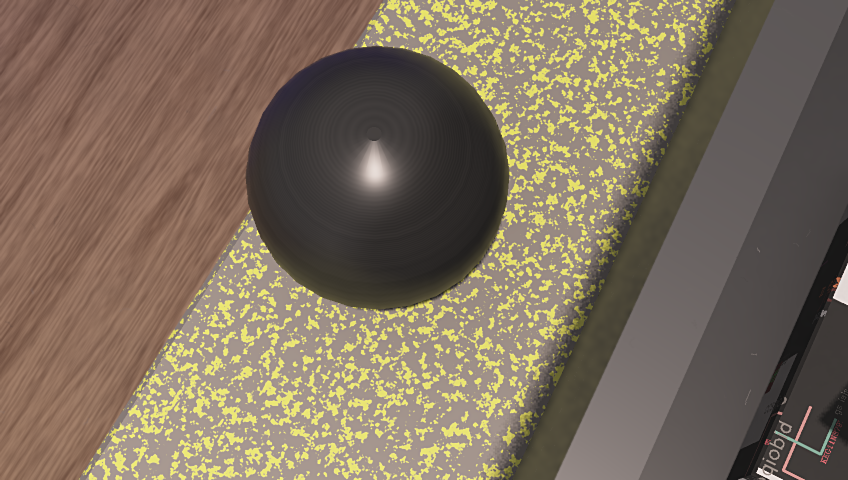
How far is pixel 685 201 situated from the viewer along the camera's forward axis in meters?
0.160

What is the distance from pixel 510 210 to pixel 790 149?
0.239 ft

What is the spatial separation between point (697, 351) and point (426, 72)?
9.8 cm

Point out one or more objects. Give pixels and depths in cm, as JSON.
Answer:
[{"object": "ball", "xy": [377, 177], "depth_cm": 27.7}]

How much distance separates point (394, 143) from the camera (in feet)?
0.912

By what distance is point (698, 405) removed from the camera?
321 mm

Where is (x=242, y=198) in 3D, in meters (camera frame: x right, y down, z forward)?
(-0.173, -0.040, 1.275)

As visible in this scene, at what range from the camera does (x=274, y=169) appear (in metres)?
0.286

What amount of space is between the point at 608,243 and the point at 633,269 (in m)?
0.131

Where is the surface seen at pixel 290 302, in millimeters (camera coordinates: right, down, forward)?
(-33, 15, 330)

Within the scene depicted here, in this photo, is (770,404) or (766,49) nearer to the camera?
(766,49)

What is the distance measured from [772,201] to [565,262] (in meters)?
0.054

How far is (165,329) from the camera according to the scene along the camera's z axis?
1241 mm

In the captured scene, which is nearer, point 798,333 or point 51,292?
point 798,333

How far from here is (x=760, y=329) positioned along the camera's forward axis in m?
0.326

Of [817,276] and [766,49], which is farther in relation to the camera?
[817,276]

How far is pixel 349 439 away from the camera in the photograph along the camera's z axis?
12.66 inches

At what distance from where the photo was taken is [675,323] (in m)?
0.156
